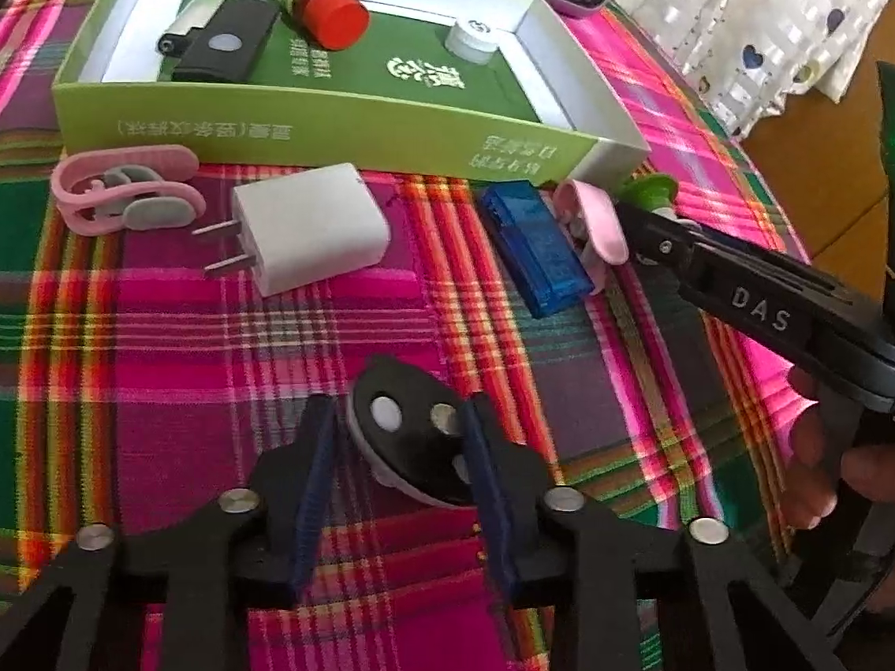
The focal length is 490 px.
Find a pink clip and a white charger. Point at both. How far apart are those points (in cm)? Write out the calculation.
Pink clip: at (582, 206), depth ≈ 17.7 cm
White charger: at (306, 228), depth ≈ 13.5 cm
Offset across the image ≈ 9.9 cm
Depth offset = 17.7 − 13.5 = 4.2 cm
Straight-line distance = √(offset across the image² + depth offset²) = √(9.9² + 4.2²) = 10.8 cm
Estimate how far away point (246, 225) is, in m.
0.133
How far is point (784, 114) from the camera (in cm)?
72.7
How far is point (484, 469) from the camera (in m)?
0.090
